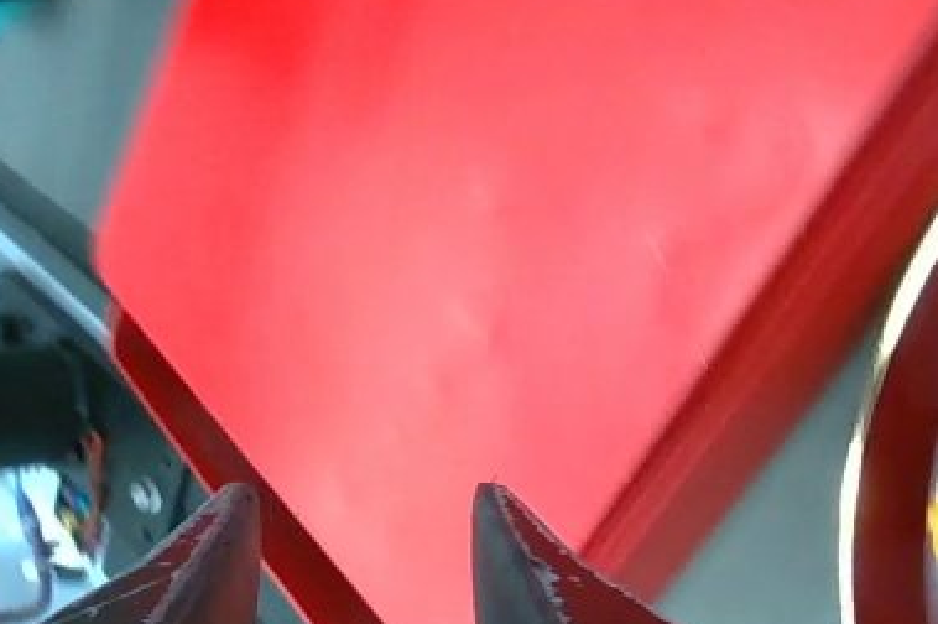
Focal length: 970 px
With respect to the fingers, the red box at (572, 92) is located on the right.
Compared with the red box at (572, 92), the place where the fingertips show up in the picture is lower.
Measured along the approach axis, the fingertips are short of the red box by 9.3 cm.
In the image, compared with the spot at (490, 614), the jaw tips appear higher.
